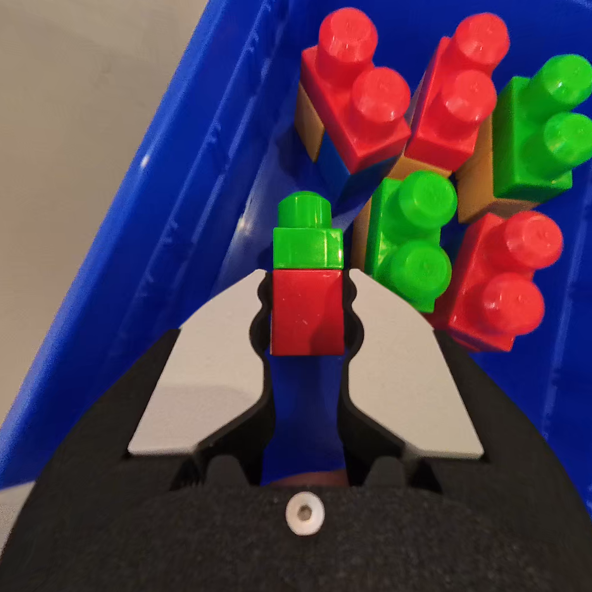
the spot at pixel (346, 241) z distance from camera (cm)	21
the spot at pixel (392, 419) / the spot at pixel (61, 7) distance (cm)	32
distance from camera to the spot at pixel (65, 314) (cm)	9
straight-line distance the spot at pixel (346, 241) to the spot at pixel (459, 262) (cm)	7
nearer of the spot at pixel (392, 419) and the spot at pixel (352, 80)	spot at pixel (392, 419)
depth at the spot at pixel (236, 424) (cm)	7
